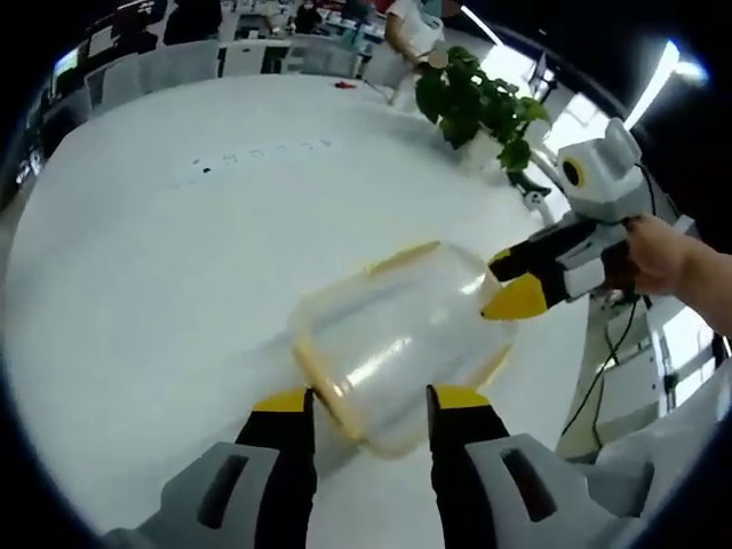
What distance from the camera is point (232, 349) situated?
0.162 meters

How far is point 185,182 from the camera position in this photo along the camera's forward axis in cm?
22.5

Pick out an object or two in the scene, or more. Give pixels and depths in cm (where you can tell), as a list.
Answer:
- white table (137, 299)
- potted plant (475, 101): 38.8 cm
- clear plastic food container (395, 336)

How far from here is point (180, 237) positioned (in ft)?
0.622

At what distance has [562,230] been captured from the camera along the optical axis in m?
0.170

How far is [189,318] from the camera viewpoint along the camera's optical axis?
0.158 m

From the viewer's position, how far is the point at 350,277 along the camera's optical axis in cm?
24.1

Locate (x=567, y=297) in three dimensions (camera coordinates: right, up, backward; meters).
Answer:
(0.142, -0.016, -0.133)

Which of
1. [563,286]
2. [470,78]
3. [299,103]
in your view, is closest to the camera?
[563,286]

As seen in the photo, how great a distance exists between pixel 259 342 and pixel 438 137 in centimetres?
70.9

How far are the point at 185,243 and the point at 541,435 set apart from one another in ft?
1.561

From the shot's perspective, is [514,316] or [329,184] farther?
[329,184]

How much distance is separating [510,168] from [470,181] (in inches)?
5.81

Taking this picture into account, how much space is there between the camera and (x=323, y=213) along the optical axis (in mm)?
277

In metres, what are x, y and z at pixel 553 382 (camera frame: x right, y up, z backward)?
(0.273, -0.161, -0.263)

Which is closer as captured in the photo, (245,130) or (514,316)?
(514,316)

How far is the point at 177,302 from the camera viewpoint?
160mm

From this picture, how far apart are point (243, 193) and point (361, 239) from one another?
15.5 centimetres
